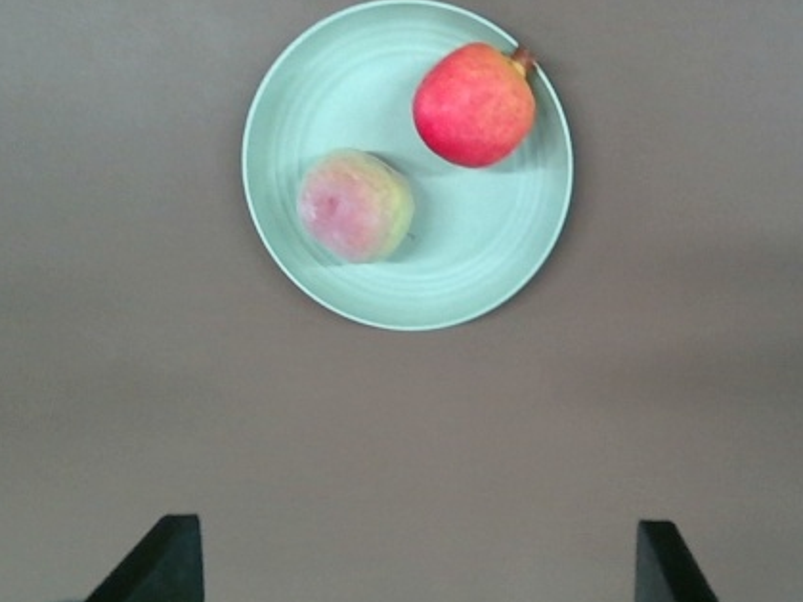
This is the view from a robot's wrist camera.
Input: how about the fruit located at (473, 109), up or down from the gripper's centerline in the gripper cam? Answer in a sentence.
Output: That's a move up.
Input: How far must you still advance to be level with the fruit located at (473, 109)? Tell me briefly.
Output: Approximately 11.8 inches.
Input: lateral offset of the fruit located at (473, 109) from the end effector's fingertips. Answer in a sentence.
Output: It's 0.5 inches to the right.
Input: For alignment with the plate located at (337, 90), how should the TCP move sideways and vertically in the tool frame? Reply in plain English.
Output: 3.2 inches to the left and 5.5 inches up to line up with the plate.
